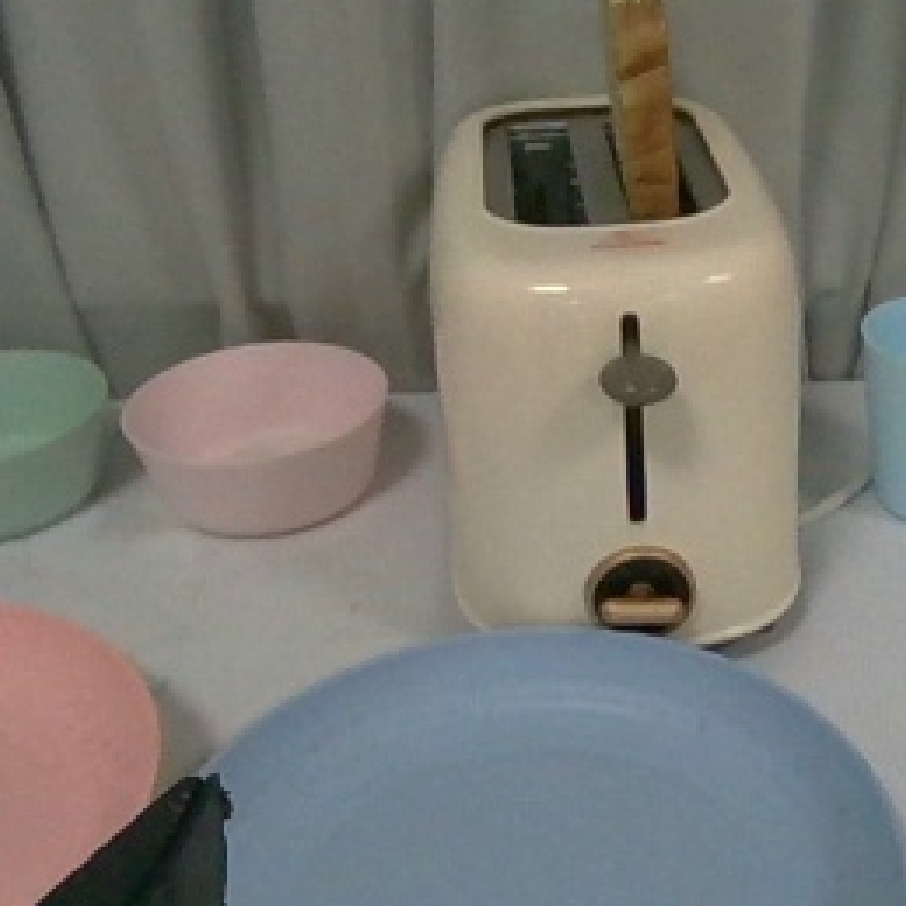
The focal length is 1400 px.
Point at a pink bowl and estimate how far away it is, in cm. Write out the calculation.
Position in the image: (302, 411)
Opposite edges: (127, 439), (379, 439)
Size in the image = 379 - 127 = 252 px
Real size ≈ 11.5 cm
Depth = focal length × real size / size in the image = 1400 × 11.5 / 252 = 63.9 cm
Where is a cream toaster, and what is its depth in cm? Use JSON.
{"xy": [620, 365], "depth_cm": 44.5}
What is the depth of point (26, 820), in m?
0.461
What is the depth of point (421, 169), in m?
0.648
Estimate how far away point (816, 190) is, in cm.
66.0
